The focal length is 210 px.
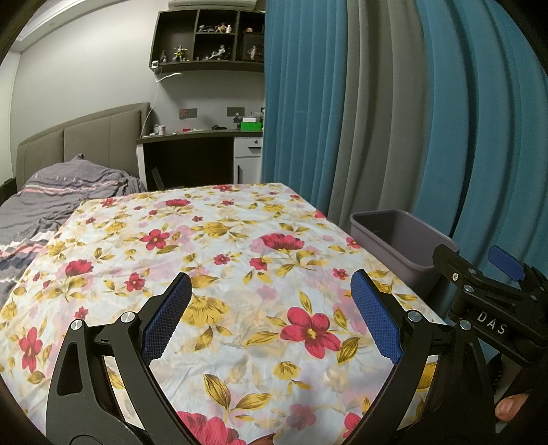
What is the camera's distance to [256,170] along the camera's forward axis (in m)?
1.535

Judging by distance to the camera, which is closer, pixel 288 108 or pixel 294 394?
pixel 294 394

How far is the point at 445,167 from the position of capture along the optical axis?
1.224ft

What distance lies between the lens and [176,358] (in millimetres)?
177

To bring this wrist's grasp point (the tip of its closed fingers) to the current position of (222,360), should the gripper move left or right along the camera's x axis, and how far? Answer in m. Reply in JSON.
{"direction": "left", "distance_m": 0.054}

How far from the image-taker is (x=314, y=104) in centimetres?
77.5

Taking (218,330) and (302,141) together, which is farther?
(302,141)

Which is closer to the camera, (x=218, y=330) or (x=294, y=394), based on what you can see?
(x=294, y=394)

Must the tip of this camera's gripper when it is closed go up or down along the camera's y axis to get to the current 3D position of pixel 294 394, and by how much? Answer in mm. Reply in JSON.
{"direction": "down", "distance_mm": 143}

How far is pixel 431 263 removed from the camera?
0.429m

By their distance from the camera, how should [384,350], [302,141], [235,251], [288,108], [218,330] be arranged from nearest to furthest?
[384,350] → [218,330] → [235,251] → [302,141] → [288,108]

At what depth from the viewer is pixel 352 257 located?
0.383 metres

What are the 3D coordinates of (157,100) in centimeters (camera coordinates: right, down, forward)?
(-105.0, -108.1, 148.0)

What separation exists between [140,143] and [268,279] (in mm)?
1366

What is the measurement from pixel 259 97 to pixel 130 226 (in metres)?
1.849

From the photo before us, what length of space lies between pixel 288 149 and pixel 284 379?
1061 millimetres

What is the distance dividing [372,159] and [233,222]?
456 millimetres

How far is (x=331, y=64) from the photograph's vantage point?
1.925 ft

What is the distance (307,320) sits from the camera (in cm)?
24.8

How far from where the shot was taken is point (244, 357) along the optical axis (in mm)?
195

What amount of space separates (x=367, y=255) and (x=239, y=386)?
33.5 cm

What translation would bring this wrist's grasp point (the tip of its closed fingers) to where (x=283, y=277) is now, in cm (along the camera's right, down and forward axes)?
(1.8, 6.0, 19.4)

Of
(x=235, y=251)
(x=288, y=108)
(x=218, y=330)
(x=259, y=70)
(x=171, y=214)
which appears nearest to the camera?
(x=218, y=330)

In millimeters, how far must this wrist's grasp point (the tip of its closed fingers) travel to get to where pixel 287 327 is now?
149

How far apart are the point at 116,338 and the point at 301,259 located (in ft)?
1.108

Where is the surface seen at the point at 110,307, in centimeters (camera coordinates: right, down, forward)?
(-23.5, 13.0, 21.6)

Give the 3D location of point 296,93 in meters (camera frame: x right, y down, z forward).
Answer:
(0.123, -0.619, 0.900)
